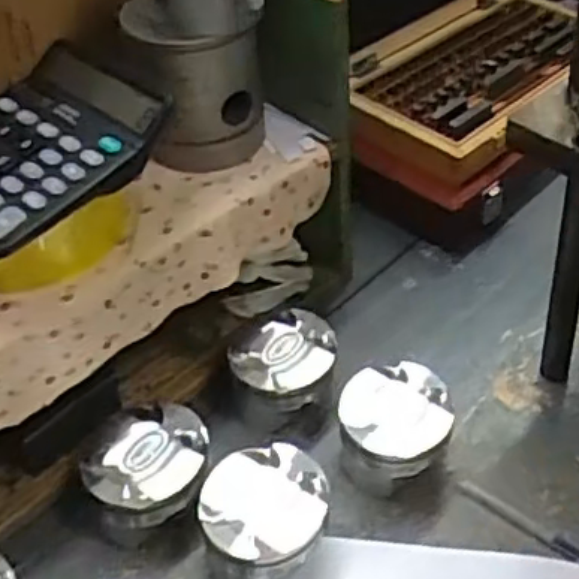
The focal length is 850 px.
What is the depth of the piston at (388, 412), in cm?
61.0
